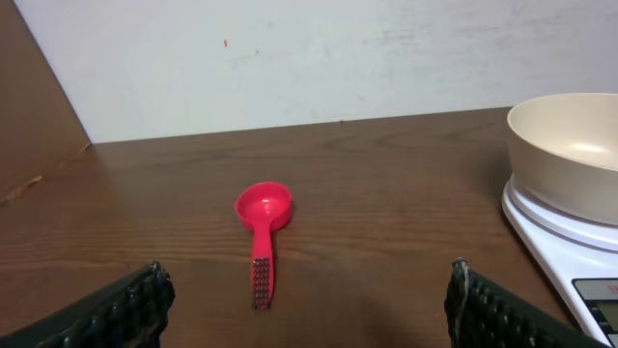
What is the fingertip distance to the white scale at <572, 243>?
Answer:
27.9 centimetres, roughly.
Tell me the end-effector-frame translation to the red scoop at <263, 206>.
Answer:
Measured from the fingertips in the gripper frame, the red scoop at <263, 206> lies 5.9 centimetres to the left, 13.1 centimetres down and 25.6 centimetres forward.
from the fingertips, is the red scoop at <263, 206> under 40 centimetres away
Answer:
Yes
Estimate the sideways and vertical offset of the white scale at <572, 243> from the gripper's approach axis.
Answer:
Move the gripper 22.1 centimetres to the right and 9.6 centimetres down.
